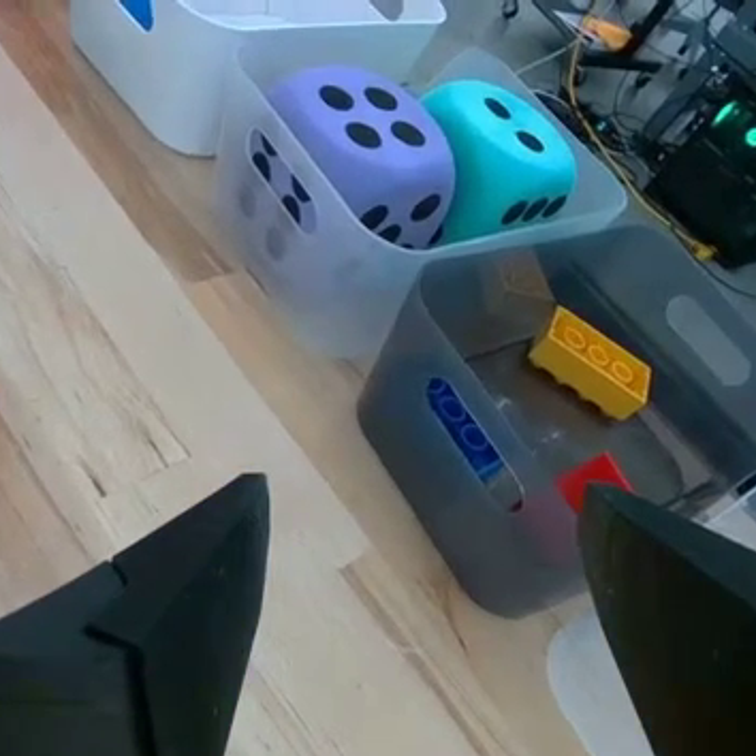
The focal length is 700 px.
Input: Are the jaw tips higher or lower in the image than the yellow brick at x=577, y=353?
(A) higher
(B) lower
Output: (B)
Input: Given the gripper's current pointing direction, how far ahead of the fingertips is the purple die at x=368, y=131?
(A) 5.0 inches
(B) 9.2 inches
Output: (B)
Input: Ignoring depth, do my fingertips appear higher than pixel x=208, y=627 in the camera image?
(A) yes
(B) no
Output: (A)
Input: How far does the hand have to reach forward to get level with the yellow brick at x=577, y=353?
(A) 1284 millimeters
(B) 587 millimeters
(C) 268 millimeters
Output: (C)
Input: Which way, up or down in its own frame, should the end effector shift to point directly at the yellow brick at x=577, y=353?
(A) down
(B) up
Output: (A)
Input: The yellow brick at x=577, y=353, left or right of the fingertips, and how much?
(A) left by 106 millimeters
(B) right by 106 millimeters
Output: (B)
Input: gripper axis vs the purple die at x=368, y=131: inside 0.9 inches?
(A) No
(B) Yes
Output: (A)
